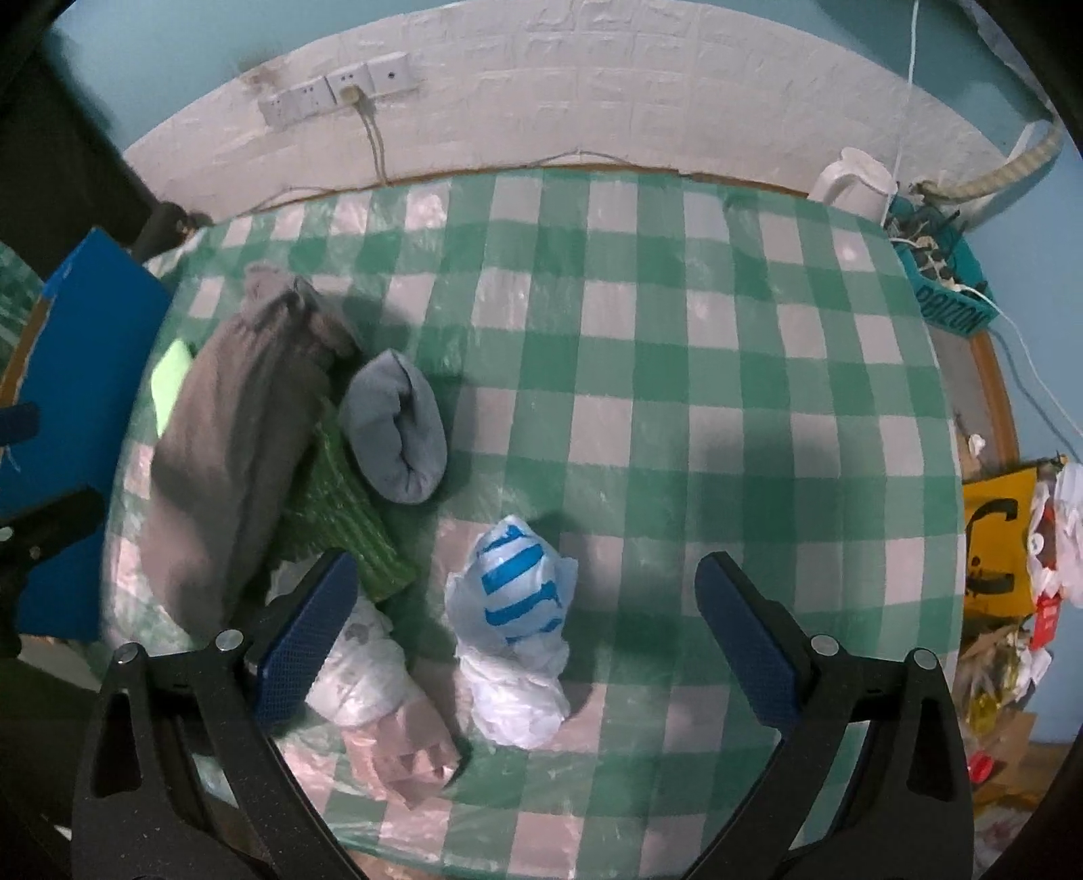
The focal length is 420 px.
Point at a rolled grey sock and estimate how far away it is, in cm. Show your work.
Location: (399, 426)
Endpoints: (367, 362), (424, 501)
Span in pixels = √((424 − 367)² + (501 − 362)²) = 150 px
True span ≈ 6.6 cm
Distance from the camera = focal length × true span / span in pixels = 420 × 6.6 / 150 = 18.5 cm
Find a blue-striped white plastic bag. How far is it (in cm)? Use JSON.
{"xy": [516, 604], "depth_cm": 13.6}
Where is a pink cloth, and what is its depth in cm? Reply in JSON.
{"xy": [407, 752], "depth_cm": 12.8}
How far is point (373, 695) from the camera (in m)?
0.129
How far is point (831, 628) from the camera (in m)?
0.150
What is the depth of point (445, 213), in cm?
23.2
